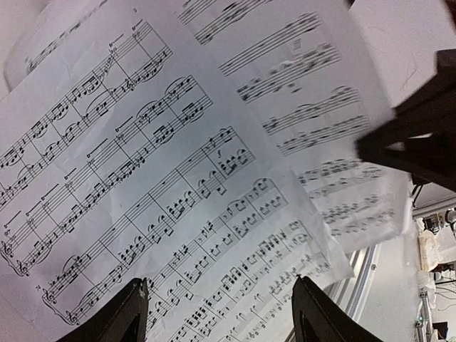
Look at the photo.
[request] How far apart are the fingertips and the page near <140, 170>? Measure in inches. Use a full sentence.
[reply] Measured from the fingertips, the page near <140, 170> is 4.3 in away.
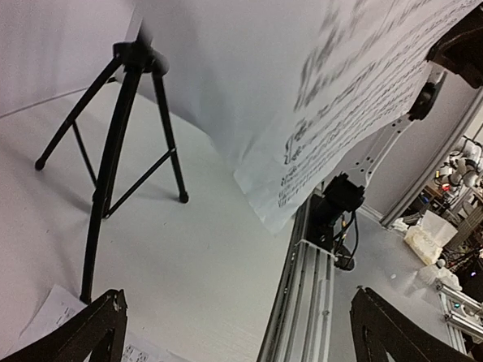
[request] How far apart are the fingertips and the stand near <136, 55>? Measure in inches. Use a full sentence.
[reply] Measured from the fingertips, the stand near <136, 55> is 10.5 in away.
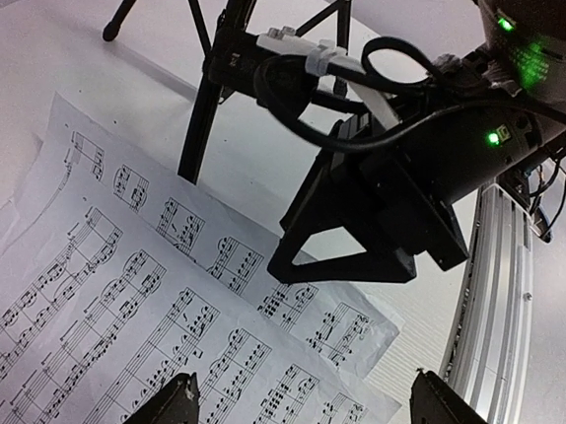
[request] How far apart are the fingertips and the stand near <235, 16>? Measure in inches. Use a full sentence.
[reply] Measured from the fingertips, the stand near <235, 16> is 6.8 in away.
